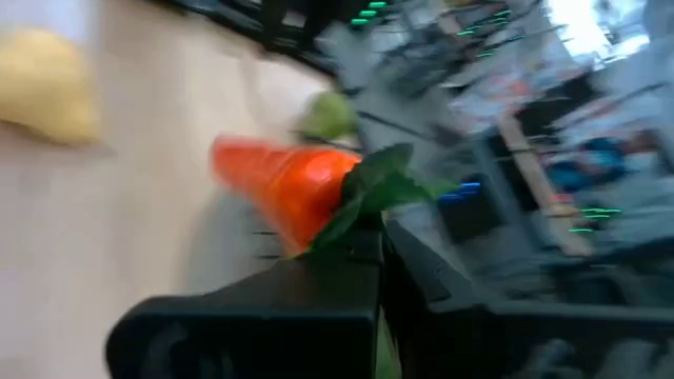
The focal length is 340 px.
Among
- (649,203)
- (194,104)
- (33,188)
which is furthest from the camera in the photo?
(649,203)

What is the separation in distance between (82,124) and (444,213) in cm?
283.6

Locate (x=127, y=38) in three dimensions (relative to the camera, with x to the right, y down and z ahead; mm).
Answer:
(-235, -171, 379)

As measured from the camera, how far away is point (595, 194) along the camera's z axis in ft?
8.84

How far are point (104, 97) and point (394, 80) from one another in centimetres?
338.8

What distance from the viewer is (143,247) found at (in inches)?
11.28

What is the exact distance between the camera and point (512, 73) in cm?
304.2

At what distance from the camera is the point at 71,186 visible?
0.27 m

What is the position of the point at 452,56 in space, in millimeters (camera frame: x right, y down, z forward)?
(1124, -1272, 3225)

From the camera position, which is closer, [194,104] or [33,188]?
[33,188]

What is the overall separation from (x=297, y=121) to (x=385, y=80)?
3.06 m

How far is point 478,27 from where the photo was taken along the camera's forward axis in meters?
3.12

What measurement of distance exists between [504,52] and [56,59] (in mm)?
3516

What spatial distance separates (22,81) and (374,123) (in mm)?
2720

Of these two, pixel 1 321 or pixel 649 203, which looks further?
pixel 649 203

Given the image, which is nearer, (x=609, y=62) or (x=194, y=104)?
(x=194, y=104)

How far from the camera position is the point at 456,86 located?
3.26 meters

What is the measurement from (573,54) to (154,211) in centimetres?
357.4

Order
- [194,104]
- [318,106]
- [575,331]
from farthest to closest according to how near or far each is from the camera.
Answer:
1. [318,106]
2. [194,104]
3. [575,331]

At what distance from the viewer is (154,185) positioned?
1.049 ft

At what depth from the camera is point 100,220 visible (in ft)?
0.89

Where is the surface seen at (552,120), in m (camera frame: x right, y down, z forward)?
(1.851, -0.582, 2.854)

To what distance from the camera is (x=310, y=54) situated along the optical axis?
2.157 feet
